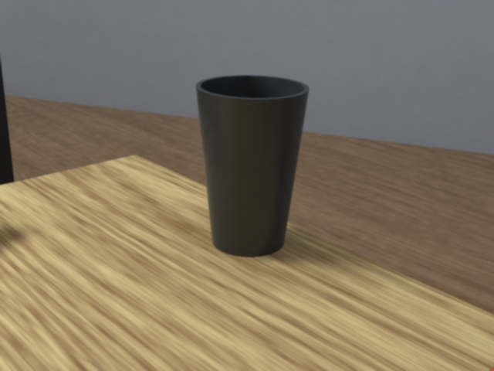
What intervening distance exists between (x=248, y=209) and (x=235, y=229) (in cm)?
1.8

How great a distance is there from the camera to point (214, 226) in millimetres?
430

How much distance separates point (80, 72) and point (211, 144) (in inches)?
166.33

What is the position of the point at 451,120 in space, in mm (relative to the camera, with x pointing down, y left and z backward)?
(-370, -1176, -3655)

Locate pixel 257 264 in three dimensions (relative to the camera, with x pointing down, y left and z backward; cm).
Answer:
(5.2, -0.7, -41.7)

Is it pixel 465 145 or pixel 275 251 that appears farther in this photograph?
pixel 465 145

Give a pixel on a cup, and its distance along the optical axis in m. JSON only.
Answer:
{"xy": [250, 158], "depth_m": 0.394}

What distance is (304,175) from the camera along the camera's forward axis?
3.233 meters

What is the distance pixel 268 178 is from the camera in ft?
1.319

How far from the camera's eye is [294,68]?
12.704ft

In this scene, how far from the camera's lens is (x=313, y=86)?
3.869 meters

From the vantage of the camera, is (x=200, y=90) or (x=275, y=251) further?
(x=275, y=251)

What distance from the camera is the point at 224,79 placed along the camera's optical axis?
437 millimetres

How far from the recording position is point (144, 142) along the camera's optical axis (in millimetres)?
3680

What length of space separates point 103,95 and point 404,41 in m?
2.056

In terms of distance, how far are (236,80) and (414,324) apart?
0.200 metres

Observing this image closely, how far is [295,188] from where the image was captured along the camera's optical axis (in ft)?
10.027
